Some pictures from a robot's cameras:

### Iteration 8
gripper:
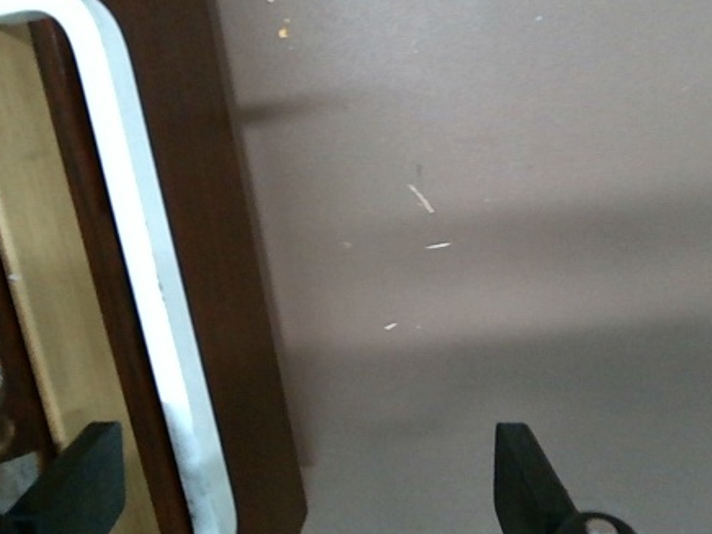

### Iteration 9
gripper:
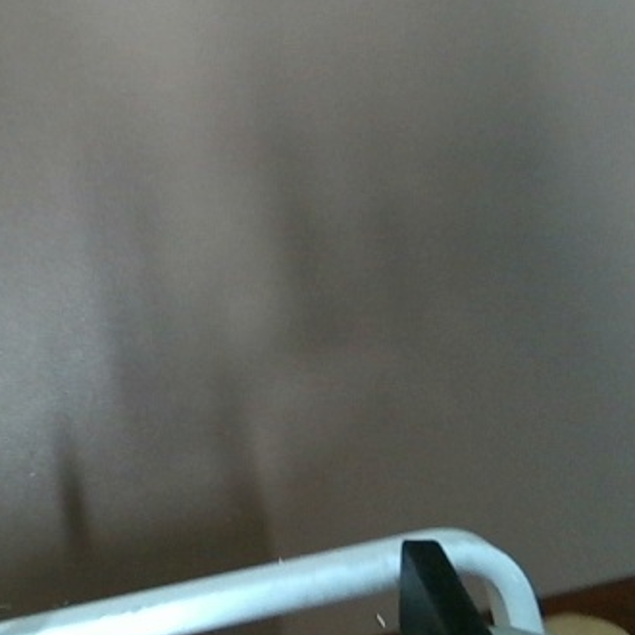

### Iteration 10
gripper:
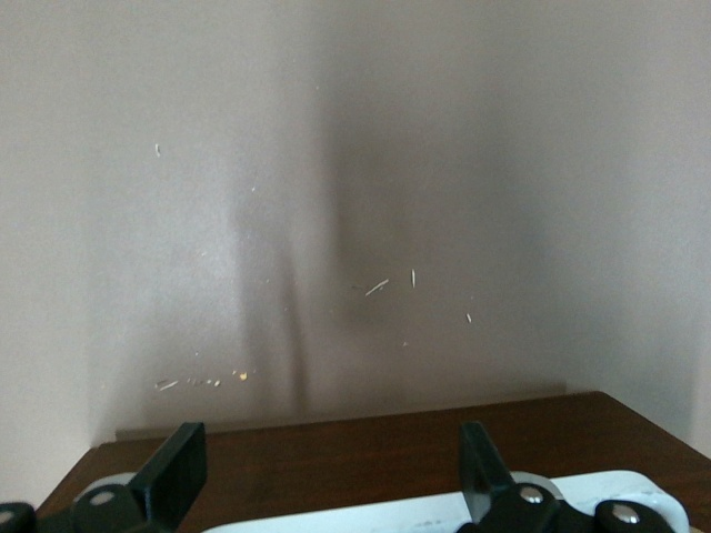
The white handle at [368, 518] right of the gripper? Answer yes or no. Yes
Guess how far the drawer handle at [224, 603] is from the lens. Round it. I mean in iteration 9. Somewhere near 18 centimetres.
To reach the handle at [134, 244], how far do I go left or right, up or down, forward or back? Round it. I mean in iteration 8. 4 centimetres to the left, 5 centimetres up and 1 centimetre back to get there.
